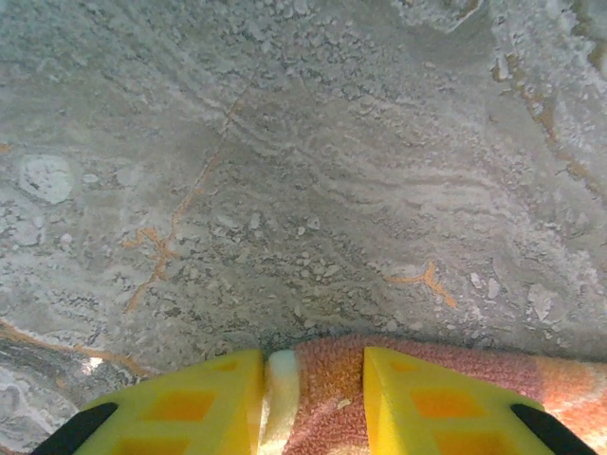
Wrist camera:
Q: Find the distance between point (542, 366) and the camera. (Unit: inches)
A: Close to 4.0 in.
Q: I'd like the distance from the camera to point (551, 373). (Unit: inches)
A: Approximately 4.0 in.
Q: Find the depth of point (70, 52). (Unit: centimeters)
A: 7.4 cm or so.
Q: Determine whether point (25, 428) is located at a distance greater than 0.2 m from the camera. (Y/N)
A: N
